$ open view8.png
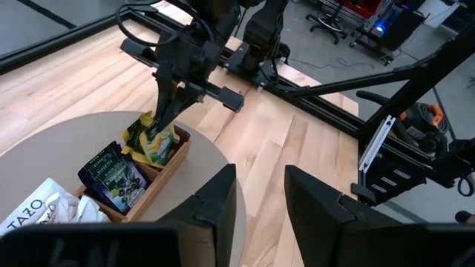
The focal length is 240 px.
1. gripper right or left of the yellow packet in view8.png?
right
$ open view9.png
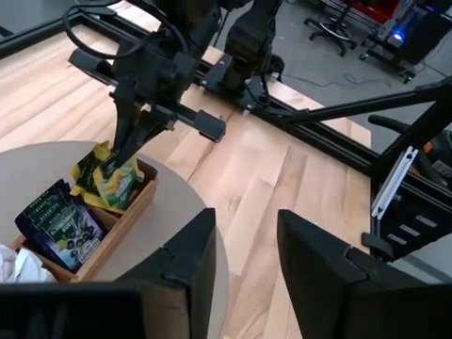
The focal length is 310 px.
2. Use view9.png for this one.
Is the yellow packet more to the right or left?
left
